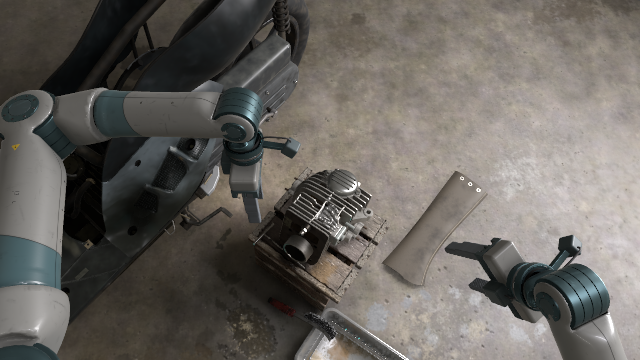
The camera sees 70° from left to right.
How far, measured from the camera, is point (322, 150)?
64.39 inches

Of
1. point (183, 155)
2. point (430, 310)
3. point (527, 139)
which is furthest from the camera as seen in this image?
point (527, 139)

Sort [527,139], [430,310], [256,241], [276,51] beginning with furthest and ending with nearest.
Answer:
[527,139]
[430,310]
[276,51]
[256,241]

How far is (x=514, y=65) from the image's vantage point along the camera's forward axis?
189.5cm

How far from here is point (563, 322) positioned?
58.8cm

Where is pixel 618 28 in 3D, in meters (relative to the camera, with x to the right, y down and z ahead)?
(1.330, -0.675, 2.047)

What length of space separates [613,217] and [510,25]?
91.2 cm

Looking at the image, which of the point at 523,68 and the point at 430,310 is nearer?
the point at 430,310

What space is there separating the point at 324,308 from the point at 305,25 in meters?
0.89

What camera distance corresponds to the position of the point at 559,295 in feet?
1.91

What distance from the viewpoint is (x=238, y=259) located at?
4.707ft

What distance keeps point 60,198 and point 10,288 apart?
16.9cm

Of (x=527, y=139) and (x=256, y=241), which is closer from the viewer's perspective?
(x=256, y=241)

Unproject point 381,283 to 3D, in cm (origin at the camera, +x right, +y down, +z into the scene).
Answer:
(19.3, 32.5, 144.0)

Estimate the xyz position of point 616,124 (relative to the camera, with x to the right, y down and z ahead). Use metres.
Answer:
(1.164, -0.218, 1.804)

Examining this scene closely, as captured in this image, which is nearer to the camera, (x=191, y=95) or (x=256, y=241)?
(x=191, y=95)

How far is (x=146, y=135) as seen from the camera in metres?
0.75

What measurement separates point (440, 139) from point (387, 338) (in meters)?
0.75

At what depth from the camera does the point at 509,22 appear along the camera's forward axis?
2004mm

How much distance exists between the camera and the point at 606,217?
1615 millimetres

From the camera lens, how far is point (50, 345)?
573 mm

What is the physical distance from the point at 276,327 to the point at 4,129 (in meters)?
0.90

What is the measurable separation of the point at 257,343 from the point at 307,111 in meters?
0.83
